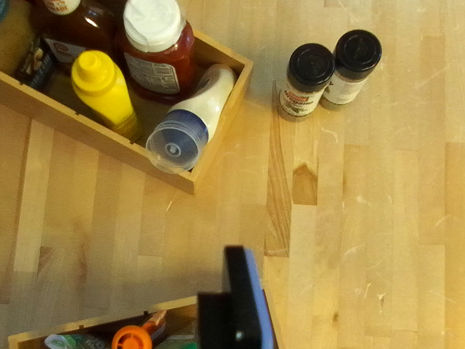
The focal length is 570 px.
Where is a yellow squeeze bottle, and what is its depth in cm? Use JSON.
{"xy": [100, 86], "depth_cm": 52.3}
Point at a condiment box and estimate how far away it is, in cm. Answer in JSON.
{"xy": [53, 107], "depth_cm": 57.2}
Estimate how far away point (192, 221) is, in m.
0.644
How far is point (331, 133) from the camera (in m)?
0.652
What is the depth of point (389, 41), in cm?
66.7
